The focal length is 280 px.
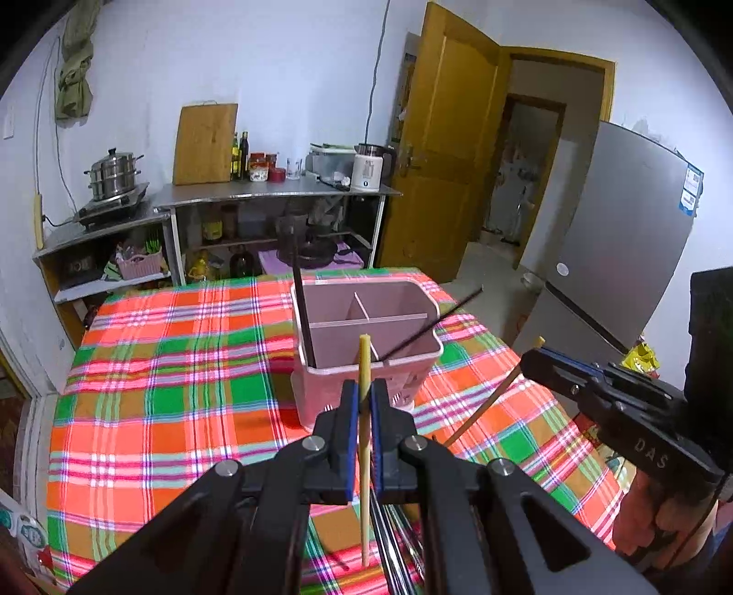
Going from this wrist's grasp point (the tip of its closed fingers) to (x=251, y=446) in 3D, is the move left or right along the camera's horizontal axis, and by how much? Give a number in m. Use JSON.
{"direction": "left", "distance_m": 0.119}

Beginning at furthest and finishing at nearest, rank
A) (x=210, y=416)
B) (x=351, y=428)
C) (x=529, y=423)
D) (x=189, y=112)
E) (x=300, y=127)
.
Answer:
(x=300, y=127) → (x=189, y=112) → (x=529, y=423) → (x=210, y=416) → (x=351, y=428)

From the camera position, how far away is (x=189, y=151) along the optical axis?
1.058m

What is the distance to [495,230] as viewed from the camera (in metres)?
3.429

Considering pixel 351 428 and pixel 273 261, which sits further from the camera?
pixel 273 261

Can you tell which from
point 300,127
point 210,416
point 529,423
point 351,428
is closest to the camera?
point 351,428

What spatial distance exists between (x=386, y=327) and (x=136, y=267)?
116.5 cm

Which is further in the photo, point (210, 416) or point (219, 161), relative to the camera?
point (219, 161)

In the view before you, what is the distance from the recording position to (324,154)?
1300mm

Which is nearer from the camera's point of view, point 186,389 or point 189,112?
point 186,389

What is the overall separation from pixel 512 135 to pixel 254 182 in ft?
10.718

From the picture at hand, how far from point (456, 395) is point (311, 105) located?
1616 millimetres

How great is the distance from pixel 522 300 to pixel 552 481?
2322 millimetres

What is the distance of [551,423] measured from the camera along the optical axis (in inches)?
13.13

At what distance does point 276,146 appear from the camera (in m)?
1.313

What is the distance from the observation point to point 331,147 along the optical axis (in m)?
1.279

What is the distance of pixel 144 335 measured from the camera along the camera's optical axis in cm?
36.0

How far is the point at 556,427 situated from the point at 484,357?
17.5cm

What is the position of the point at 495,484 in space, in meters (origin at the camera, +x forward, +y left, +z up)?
(0.057, -0.034, -0.044)

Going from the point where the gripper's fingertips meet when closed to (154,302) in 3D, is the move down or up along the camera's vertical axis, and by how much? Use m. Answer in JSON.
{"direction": "up", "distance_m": 0.057}

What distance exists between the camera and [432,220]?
172.0 centimetres

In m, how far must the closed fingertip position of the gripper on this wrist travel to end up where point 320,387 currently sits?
0.135

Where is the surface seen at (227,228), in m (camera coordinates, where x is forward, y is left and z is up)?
(1.339, 0.726, 0.465)

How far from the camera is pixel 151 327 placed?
38.0cm

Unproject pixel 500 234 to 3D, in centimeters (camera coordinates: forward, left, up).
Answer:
(349.4, -193.9, 112.9)

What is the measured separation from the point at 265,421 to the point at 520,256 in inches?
125.89

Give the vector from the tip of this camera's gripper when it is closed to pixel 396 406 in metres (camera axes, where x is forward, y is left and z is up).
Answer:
(0.202, -0.043, -0.078)
